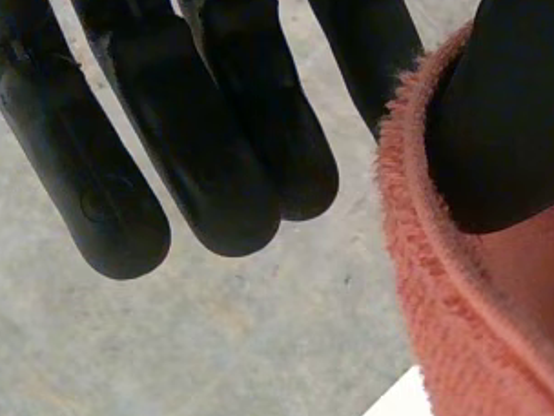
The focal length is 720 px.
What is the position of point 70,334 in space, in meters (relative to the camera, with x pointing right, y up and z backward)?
(-0.182, -0.113, -0.634)

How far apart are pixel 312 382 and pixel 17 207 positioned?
303 millimetres

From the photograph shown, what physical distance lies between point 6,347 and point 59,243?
0.103 m

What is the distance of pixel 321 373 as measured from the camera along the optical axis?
64.6 cm

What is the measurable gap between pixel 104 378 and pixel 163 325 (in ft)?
0.230

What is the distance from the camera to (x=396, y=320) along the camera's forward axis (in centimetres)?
64.8

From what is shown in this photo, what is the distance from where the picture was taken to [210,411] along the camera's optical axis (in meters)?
0.640

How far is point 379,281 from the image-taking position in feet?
2.128

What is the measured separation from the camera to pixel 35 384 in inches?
24.89

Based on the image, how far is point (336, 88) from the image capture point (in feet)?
2.125

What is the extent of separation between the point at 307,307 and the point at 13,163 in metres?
0.285

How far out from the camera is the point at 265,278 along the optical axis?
64.3cm

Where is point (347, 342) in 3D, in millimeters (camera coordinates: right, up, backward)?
(64, -123, -647)

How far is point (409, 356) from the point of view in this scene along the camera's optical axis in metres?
0.649

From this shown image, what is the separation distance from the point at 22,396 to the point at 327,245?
0.989ft

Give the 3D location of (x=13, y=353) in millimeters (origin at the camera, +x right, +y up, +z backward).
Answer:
(-231, -128, -631)

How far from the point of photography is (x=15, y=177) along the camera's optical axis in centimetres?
63.2

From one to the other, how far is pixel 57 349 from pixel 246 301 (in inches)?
6.77
